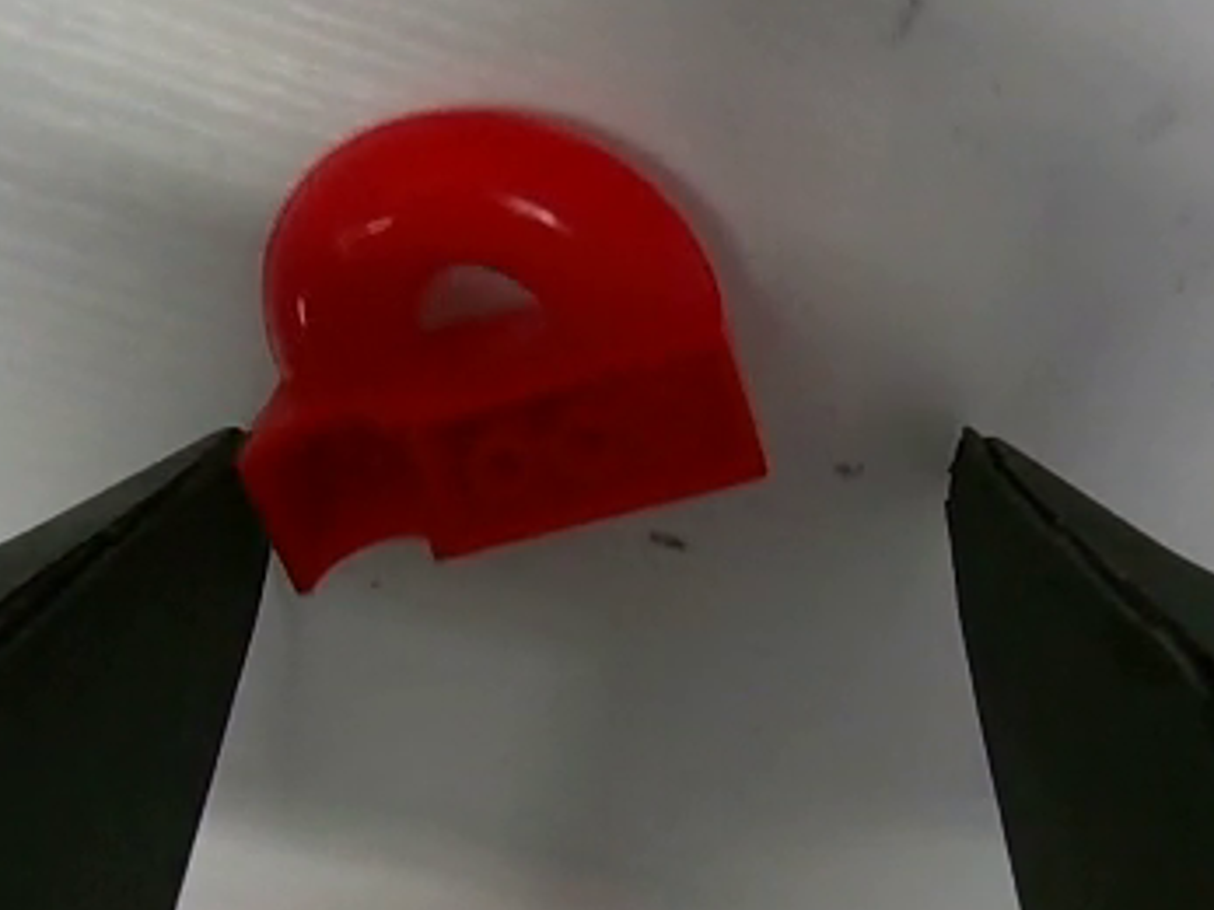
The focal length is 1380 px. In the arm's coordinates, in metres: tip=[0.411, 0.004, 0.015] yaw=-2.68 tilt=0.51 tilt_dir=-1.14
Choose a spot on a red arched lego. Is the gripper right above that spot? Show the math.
Red arched lego: at (467, 435)
Going straight down, the gripper lands at: (607, 466)
Error right in the picture: about -0.013 m
Error up in the picture: about 0.013 m
Picture right, in the arm's axes = (cos(yaw), sin(yaw)) = (cos(-2.68), sin(-2.68)) = (-0.895, -0.445)
Picture up, in the arm's axes = (-sin(yaw), cos(yaw)) = (0.445, -0.895)
Move = error right * picture right + error up * picture up = -0.013 * (-0.895, -0.445) + 0.013 * (0.445, -0.895) = (0.017, -0.006) m
New position = tip + move = (0.411, 0.004) + (0.017, -0.006) = (0.428, -0.002) m
Length of the move = sqrt(0.017^2 + (-0.006)^2) = 0.018 m
Lined up (within 0.02 m)? 0.018 < 0.02, so yes
